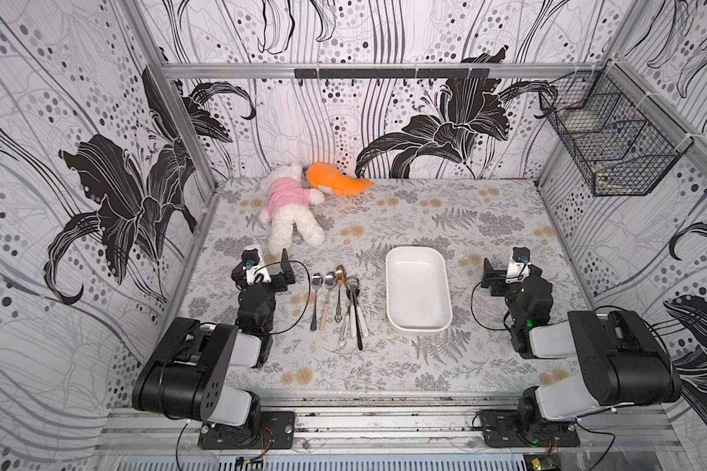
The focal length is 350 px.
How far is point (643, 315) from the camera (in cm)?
83.2
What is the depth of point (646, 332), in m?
0.492
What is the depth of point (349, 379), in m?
0.825
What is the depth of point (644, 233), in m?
0.834
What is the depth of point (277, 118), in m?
1.082
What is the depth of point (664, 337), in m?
0.773
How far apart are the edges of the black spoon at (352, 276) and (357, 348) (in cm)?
19.8
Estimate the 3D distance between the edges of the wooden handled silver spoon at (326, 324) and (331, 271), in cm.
14.5
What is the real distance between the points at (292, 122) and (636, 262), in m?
1.013
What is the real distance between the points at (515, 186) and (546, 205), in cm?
12.6
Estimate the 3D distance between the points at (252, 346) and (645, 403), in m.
0.608
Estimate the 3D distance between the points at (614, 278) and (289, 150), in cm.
102.7
